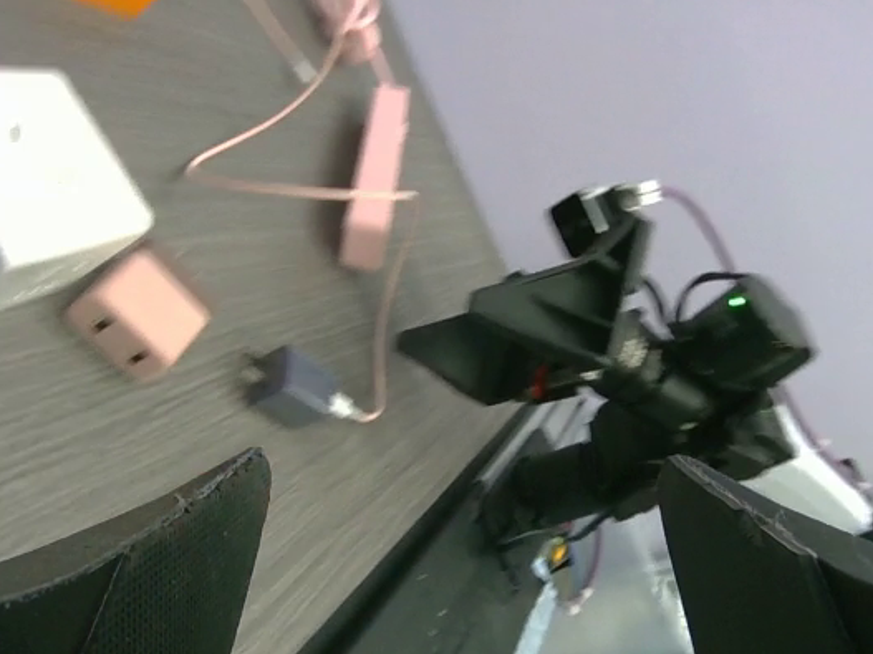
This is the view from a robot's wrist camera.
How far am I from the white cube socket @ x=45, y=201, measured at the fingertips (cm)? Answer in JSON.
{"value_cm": 15.6}
